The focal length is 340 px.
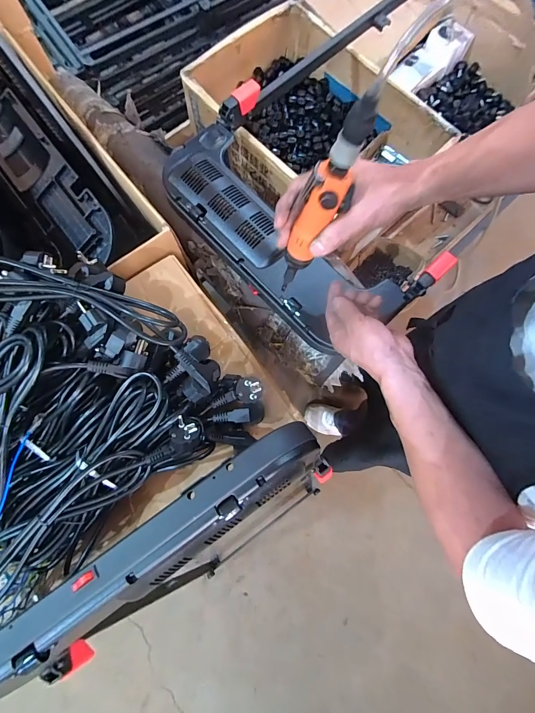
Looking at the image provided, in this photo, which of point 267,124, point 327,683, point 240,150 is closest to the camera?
point 240,150

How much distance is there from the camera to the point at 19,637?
1.058 ft

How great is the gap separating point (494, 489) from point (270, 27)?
3.424ft

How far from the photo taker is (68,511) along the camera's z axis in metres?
0.39

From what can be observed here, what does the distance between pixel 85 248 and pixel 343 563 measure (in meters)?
1.42

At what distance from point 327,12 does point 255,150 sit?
0.47 meters

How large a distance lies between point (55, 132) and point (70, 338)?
37.4 centimetres

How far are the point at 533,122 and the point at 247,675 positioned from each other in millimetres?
1810

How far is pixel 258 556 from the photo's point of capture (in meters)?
1.30

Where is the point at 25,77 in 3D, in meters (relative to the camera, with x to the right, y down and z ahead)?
(-0.355, -0.409, 0.494)

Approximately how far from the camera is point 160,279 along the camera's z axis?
1.767 feet

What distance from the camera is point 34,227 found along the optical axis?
0.58m

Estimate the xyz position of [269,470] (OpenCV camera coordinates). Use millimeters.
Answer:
(2, 126, 370)

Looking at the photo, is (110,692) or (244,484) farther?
(110,692)

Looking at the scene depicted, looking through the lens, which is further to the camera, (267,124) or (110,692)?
(110,692)

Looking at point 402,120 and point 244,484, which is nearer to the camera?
point 244,484

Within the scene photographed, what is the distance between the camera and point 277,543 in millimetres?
1326

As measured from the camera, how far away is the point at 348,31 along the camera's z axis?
2.294 feet

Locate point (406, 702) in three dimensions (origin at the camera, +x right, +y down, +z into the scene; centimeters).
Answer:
(52.8, 131.8, 126.8)

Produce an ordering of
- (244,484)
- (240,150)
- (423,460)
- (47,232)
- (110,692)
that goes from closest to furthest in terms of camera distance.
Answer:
1. (244,484)
2. (423,460)
3. (47,232)
4. (240,150)
5. (110,692)

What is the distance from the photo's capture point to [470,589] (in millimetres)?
289

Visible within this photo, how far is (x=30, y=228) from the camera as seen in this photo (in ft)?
1.92

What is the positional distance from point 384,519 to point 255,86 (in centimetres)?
153.4
